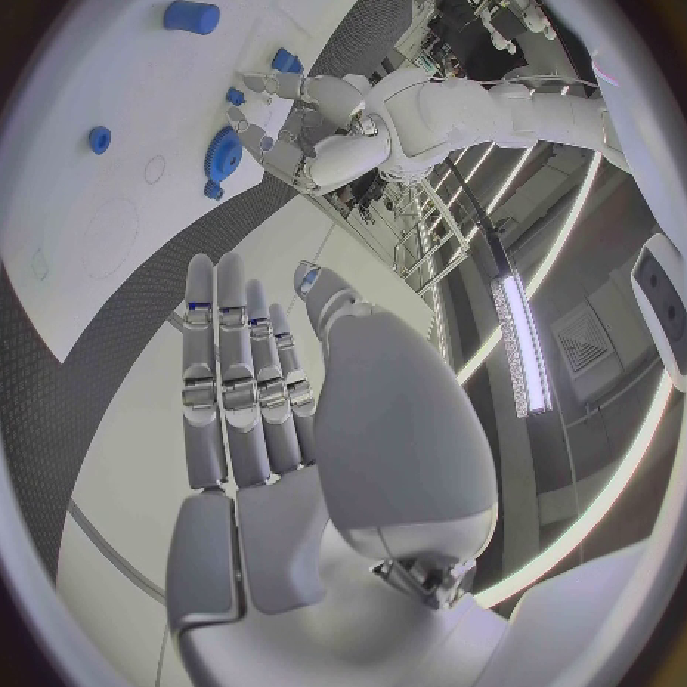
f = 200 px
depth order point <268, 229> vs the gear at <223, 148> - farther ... point <268, 229>
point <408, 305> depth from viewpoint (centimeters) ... 121.6
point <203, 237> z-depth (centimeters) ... 25.7
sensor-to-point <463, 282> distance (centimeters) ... 216.7
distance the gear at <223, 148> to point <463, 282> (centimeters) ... 261.1
